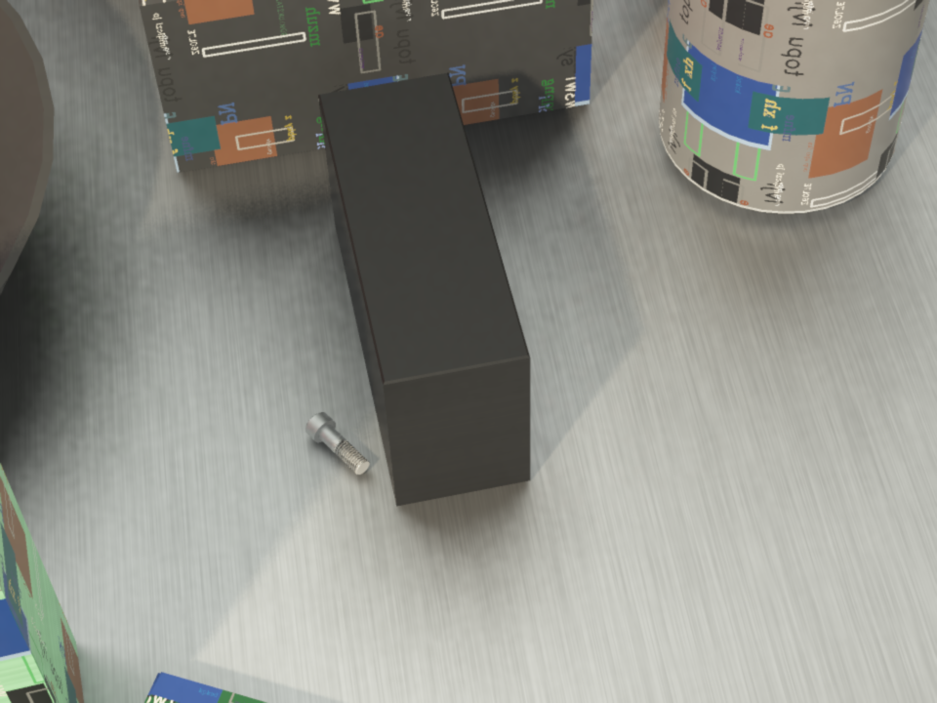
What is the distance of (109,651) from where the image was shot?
47.8 centimetres

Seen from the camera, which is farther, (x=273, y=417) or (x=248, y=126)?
(x=248, y=126)

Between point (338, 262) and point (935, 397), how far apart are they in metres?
0.18

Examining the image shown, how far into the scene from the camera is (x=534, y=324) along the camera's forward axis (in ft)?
1.76

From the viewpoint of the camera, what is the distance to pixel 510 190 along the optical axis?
0.57 metres

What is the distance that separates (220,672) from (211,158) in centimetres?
17.5

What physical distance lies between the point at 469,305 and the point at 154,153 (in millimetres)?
159

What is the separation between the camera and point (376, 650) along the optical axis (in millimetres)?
476

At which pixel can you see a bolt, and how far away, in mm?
[336,441], 508 mm

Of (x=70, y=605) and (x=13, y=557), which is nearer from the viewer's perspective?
(x=13, y=557)

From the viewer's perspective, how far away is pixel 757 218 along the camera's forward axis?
56.0 centimetres

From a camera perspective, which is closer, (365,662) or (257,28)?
(365,662)

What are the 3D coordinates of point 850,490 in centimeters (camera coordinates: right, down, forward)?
(10.4, 3.8, 50.1)

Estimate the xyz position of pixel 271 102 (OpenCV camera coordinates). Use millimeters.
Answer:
(-60, -76, 560)

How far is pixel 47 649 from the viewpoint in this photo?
1.384 feet

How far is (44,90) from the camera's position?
53.7 centimetres

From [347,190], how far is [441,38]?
0.08 m

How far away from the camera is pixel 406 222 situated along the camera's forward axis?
48.6cm
